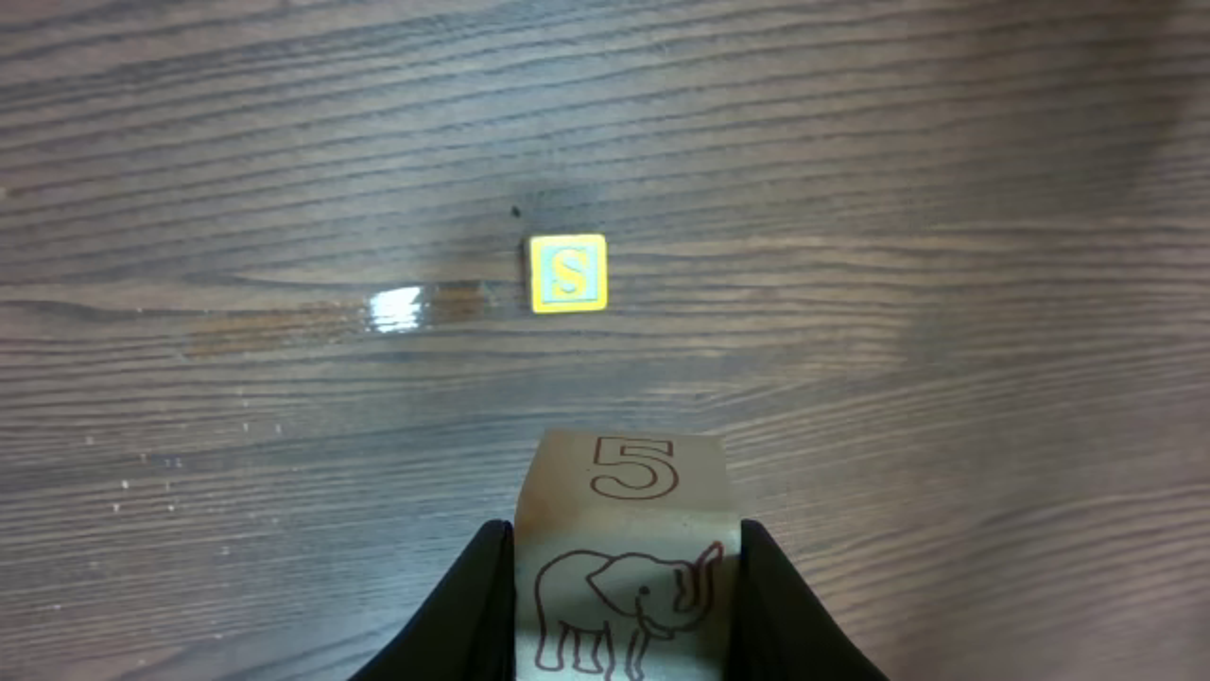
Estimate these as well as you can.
Q: To grasp the tower, what opening width is needed?
A: 3.3 centimeters.
Q: What's the range from the camera to the tower?
A: 24.5 centimeters.
Q: What's the distance to the table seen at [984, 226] from the camera position?
A: 31.1 centimeters.
